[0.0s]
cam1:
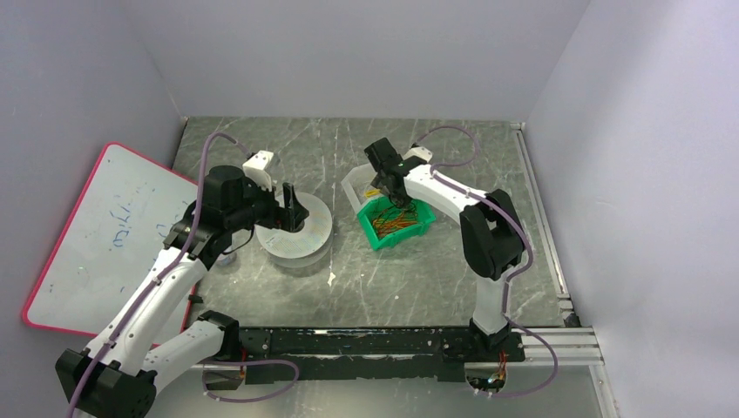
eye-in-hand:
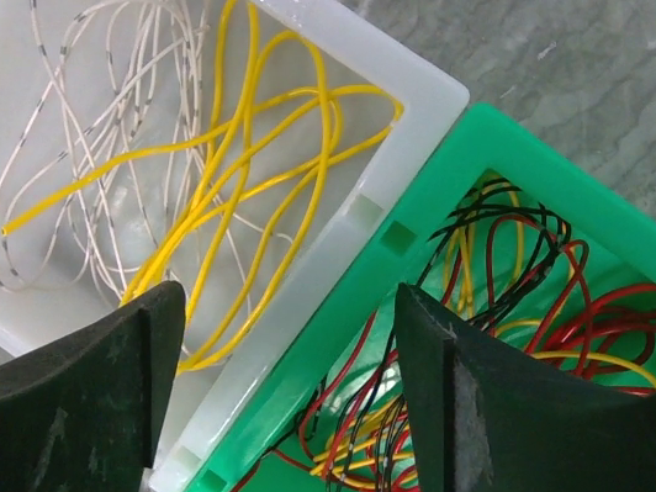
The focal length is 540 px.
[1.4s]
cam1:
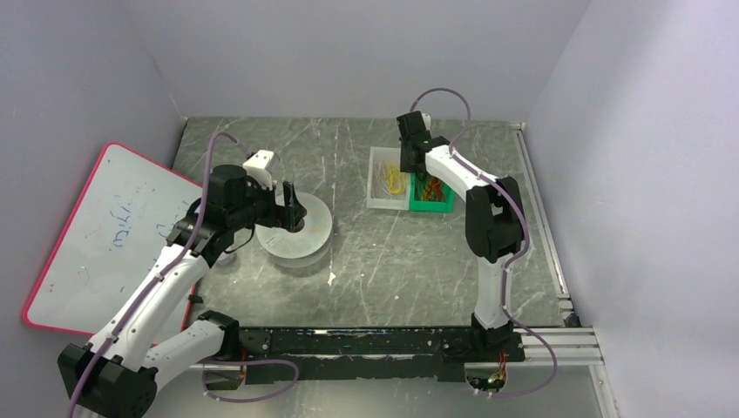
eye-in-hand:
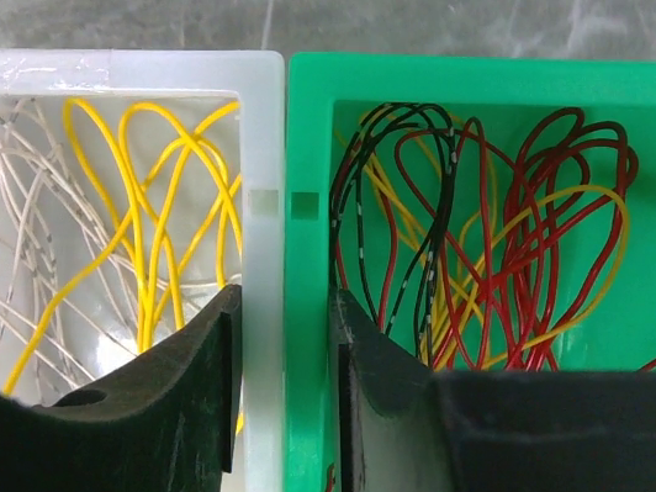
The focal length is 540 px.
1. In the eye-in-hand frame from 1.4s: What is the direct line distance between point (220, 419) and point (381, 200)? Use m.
0.111 m
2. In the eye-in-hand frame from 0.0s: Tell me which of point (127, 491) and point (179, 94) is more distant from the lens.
Point (179, 94)
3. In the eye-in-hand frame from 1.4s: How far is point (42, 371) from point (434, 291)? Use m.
0.161 m
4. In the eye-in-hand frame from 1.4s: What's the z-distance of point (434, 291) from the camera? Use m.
0.203 m
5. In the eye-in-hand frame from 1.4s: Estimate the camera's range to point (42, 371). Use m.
0.216 m
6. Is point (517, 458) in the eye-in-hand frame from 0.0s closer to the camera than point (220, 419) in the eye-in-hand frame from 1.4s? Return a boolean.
True
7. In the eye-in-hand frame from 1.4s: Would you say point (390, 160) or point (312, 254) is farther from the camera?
Point (390, 160)
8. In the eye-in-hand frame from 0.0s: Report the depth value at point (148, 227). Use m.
0.220 m
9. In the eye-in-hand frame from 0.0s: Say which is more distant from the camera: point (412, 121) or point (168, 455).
Point (168, 455)
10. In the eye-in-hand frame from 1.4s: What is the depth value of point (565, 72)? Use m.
0.119 m
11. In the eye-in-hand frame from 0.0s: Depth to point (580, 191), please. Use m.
0.114 m
